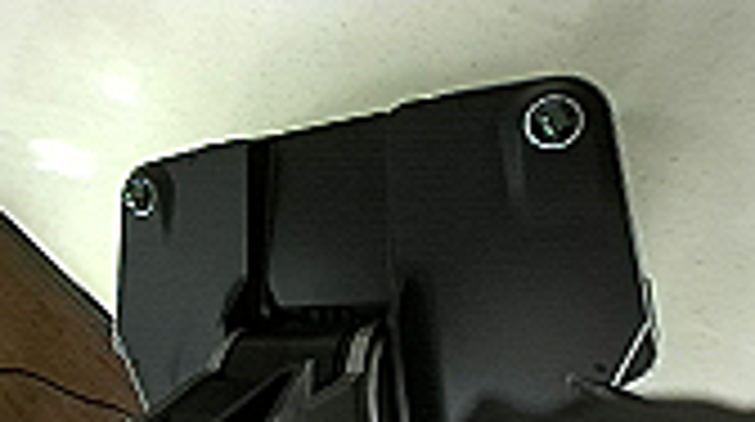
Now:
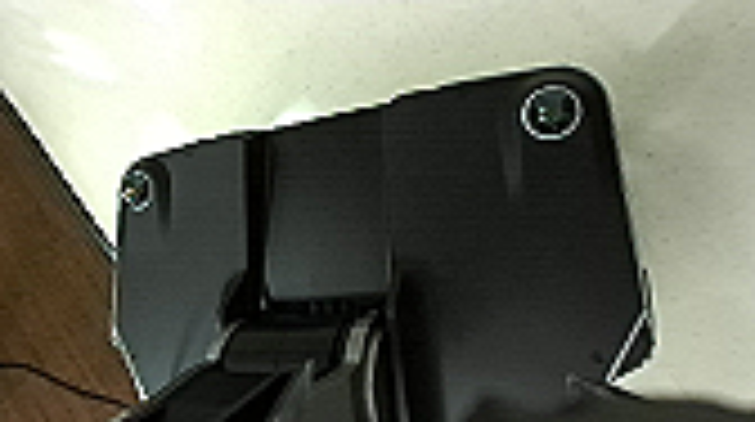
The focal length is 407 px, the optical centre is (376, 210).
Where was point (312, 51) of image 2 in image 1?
[269, 89]
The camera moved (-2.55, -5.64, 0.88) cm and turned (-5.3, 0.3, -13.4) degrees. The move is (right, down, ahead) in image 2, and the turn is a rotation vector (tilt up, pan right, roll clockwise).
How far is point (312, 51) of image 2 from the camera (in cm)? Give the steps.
Match in image 1: (269, 89)
Lens distortion: small
Corrected for the turn = (269, 89) rotated by (5.3, -0.3, 13.4) degrees = (299, 24)
Shift in y = 24 - 51 = -27 px
Pixels from centre = 24 - 210 = -186 px
Depth = (focal length × move down - pixels from centre × move ahead) / shift = (407 × (-5.64) - (-186) × 0.88) / (-27) = (-2295.48 - (-163.68)) / (-27) = -2131.8 / (-27) = 79.0 cm
